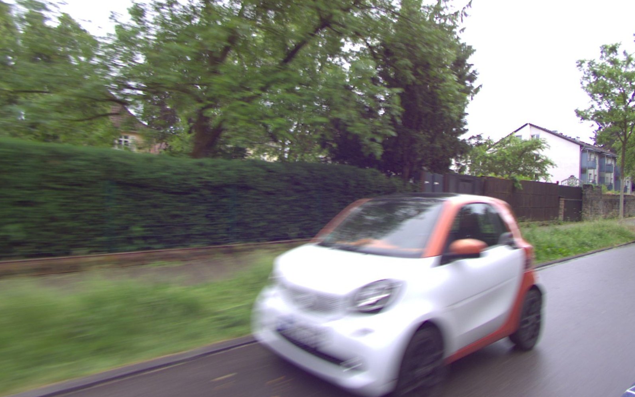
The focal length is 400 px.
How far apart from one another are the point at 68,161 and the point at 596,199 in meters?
27.6

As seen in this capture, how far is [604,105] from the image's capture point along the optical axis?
1735 centimetres

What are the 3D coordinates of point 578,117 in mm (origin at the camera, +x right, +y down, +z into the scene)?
(11890, -3533, 17938)

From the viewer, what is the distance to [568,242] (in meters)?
11.2

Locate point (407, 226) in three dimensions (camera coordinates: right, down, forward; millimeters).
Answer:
(1133, 340, 4992)

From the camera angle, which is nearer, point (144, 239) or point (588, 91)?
point (144, 239)

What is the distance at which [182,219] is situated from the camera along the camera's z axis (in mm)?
8296

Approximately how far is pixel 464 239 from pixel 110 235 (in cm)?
636

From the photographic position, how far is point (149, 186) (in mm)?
7799

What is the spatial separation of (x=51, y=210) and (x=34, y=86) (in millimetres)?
6280

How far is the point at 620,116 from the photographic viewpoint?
16.4m

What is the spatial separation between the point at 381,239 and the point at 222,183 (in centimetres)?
500

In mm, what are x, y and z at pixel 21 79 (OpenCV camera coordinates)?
(-7670, -2963, 10304)

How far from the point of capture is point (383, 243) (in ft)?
15.6

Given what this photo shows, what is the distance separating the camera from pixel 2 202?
6.34 m

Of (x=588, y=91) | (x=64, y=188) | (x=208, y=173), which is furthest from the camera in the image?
(x=588, y=91)

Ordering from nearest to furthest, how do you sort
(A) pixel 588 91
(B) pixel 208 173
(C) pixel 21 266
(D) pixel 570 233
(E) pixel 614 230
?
(C) pixel 21 266, (B) pixel 208 173, (D) pixel 570 233, (E) pixel 614 230, (A) pixel 588 91

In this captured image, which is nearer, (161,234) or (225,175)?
(161,234)

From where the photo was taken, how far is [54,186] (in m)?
6.80

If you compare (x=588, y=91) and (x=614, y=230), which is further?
(x=588, y=91)

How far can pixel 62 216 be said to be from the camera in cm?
683

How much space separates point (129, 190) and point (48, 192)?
1298mm

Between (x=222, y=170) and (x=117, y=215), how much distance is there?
2.27m
